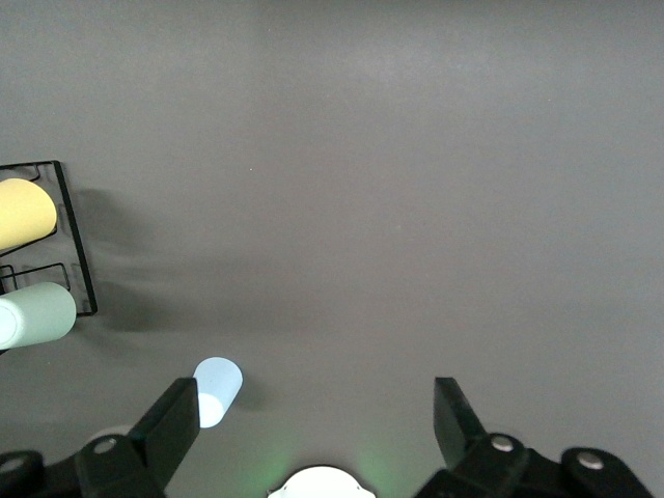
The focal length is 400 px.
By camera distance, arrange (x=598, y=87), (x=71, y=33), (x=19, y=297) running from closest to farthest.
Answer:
(x=19, y=297) → (x=71, y=33) → (x=598, y=87)

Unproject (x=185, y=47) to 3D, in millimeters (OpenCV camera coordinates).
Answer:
(-189, -257, 504)

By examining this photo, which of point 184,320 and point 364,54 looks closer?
point 364,54

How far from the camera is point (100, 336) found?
2.017 ft

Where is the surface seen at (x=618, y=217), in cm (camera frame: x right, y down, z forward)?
(41.5, -4.9, 58.1)

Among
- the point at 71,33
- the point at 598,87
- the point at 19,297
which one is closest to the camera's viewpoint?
the point at 19,297

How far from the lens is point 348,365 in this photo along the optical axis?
0.638 meters

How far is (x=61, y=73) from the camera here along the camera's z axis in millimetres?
510

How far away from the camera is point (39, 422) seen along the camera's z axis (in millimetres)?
654

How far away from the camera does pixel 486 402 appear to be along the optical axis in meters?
0.664

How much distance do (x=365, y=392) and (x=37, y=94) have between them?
630mm

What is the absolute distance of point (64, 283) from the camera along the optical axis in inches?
23.19

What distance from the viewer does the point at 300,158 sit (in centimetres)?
54.6

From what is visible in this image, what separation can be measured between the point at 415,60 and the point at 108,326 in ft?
1.920

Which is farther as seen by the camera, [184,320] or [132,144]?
[184,320]

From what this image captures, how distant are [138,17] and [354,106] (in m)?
0.289

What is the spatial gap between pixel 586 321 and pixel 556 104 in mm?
336

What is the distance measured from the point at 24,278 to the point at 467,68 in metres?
0.691

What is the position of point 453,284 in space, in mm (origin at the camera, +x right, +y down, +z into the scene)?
(179, 51, 604)

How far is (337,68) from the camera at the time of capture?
0.516 metres

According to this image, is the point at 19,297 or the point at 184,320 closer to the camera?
the point at 19,297

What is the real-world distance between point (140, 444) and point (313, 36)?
510 mm

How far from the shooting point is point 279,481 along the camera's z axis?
2.296ft
